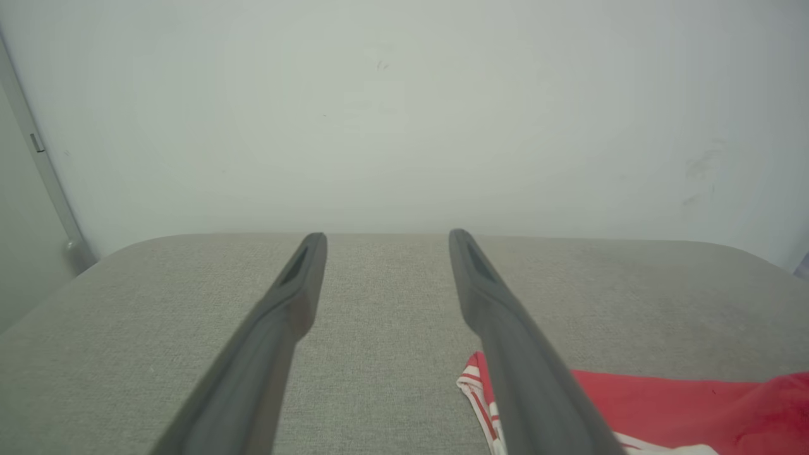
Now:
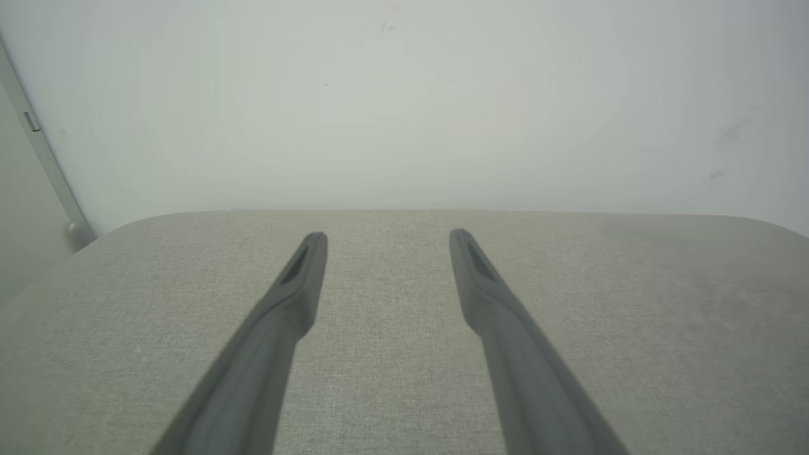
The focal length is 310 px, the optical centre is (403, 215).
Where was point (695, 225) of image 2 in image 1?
[665, 252]
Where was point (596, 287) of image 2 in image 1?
[570, 312]
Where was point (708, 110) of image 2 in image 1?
[679, 143]
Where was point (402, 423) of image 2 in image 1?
[394, 437]
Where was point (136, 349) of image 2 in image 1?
[150, 369]
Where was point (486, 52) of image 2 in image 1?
[474, 89]
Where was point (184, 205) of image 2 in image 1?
[183, 225]
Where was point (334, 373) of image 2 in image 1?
[333, 391]
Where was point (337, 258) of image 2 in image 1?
[335, 283]
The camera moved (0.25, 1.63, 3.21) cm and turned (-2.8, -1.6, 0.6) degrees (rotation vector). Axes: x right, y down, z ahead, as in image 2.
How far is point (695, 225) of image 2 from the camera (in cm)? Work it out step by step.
Same point in image 1: (665, 252)
Lens distortion: too large to triangulate
Depth ≈ 45.0 cm
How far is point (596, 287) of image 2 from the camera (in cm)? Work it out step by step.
Same point in image 1: (570, 312)
Lens distortion: small
With the camera's turn undone = (570, 312) rotated by (2.8, 1.6, -0.6) degrees = (580, 295)
Disparity in x = 580 - 596 = -16 px
Pixels from centre = 580 - 403 = 177 px
Depth = (focal length × move right - pixels from centre × move ahead) / disparity = (310 × 0.25 - 177 × 3.21) / (-16) = (77.5 - 568.17) / (-16) = -490.67 / (-16) = 30.7 cm
